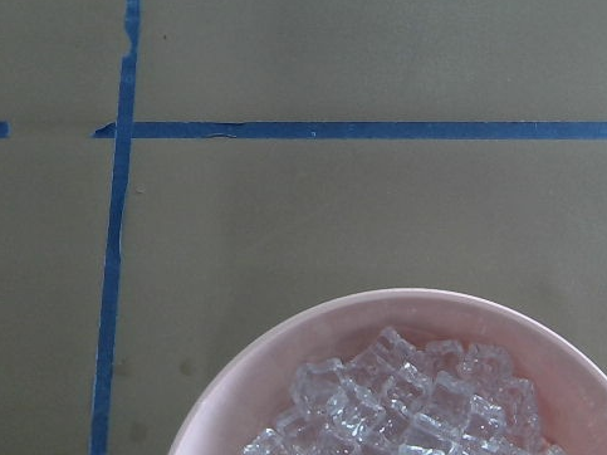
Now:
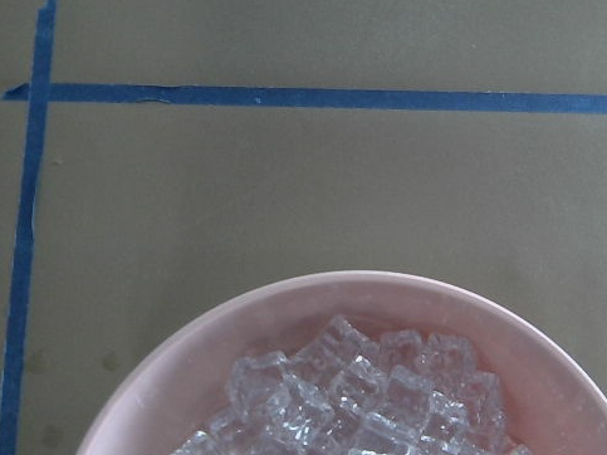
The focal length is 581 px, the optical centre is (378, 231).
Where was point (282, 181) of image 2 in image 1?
[335, 206]
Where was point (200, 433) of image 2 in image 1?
[268, 429]
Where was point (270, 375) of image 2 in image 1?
[329, 379]
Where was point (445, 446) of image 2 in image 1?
[485, 445]
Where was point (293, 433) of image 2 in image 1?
[350, 430]
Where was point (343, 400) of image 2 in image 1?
[393, 402]
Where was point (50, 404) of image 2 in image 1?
[136, 403]
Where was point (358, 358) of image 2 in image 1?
[406, 365]
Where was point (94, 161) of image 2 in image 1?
[172, 190]
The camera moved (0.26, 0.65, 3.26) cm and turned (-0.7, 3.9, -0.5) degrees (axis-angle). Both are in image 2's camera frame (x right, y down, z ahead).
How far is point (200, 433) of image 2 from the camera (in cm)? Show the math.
Match in image 1: (268, 429)
Lens distortion: small
Without the rotation = (268, 429) rotated by (0.7, -3.9, 0.5) degrees = (225, 423)
Disparity in x = 225 - 200 = 25 px
Pixels from centre = 225 - 378 = -153 px
Depth = (focal length * move right - pixels from centre * move ahead) / disparity = (581 * 0.26 - (-153) * 3.26) / 25 = (151.06 - (-498.78)) / 25 = 649.84 / 25 = 26.0 cm
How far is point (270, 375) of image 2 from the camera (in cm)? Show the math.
Match in image 1: (329, 379)
Lens distortion: small
Without the rotation = (329, 379) rotated by (0.7, -3.9, 0.5) degrees = (288, 372)
Disparity in x = 288 - 270 = 18 px
Pixels from centre = 288 - 378 = -90 px
Depth = (focal length * move right - pixels from centre * move ahead) / disparity = (581 * 0.26 - (-90) * 3.26) / 18 = (151.06 - (-293.4)) / 18 = 444.46 / 18 = 24.7 cm
